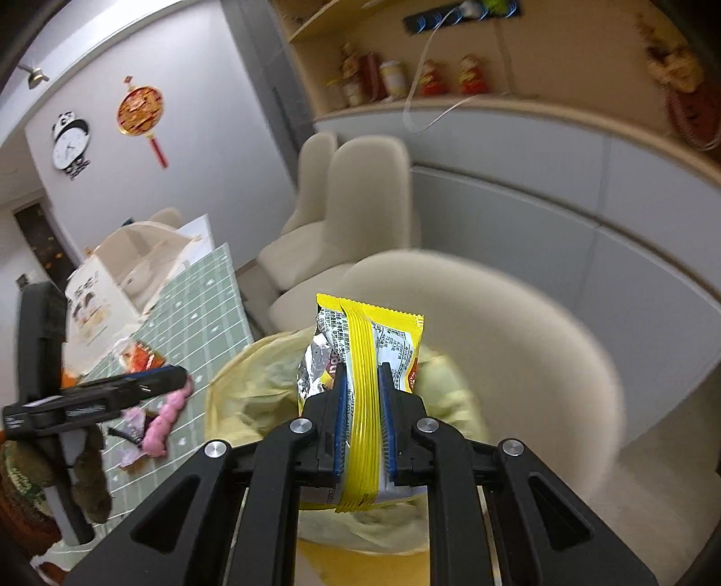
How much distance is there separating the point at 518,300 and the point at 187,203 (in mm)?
2203

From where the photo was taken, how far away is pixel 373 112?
780 millimetres

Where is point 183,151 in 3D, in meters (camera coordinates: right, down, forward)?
(-1.282, -1.091, 1.480)

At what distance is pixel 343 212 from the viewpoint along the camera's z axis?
93.7 centimetres

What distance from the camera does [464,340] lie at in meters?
0.229

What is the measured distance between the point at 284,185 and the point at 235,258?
716 mm

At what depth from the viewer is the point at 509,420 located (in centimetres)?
19.6

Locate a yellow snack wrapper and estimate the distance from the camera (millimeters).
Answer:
(361, 334), 122 millimeters

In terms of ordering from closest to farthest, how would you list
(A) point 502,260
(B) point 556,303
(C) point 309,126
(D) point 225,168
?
(B) point 556,303 < (A) point 502,260 < (C) point 309,126 < (D) point 225,168

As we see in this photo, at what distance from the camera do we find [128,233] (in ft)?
2.342

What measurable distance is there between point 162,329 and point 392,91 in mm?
1163

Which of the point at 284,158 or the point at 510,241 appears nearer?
the point at 510,241

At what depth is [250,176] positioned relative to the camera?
187.0cm

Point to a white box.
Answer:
(104,289)

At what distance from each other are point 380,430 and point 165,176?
222.2cm

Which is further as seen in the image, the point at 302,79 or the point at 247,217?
the point at 247,217

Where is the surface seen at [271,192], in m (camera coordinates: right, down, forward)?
(-0.722, -0.884, 2.022)

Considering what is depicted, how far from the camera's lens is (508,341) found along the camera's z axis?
196 mm

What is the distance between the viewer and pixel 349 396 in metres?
0.104
